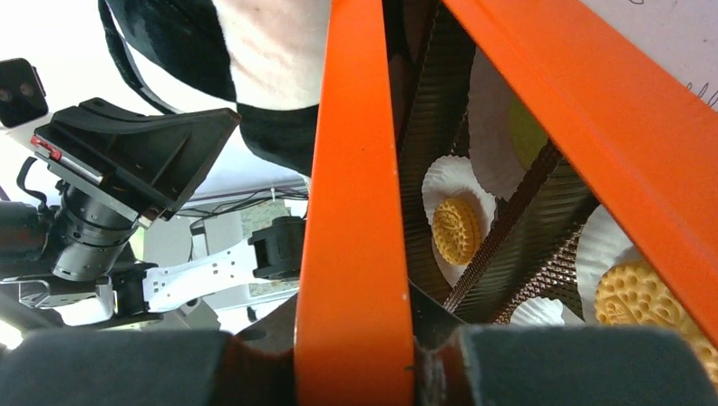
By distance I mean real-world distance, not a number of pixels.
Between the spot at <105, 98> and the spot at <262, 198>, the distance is 14 inches.
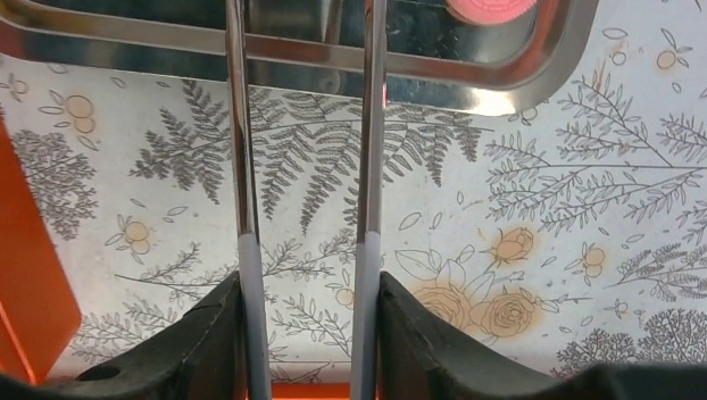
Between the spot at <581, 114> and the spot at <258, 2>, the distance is 6 inches.
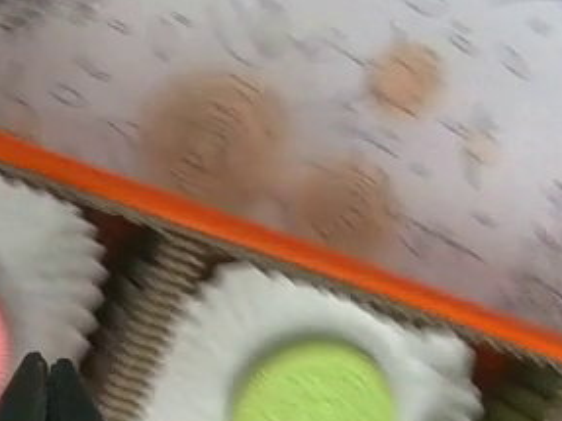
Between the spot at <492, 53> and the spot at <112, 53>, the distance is 4 inches.
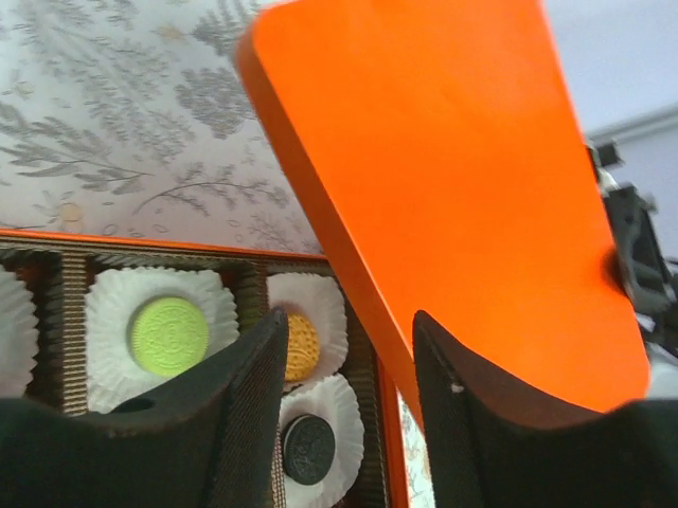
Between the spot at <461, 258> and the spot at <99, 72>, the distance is 9 inches.
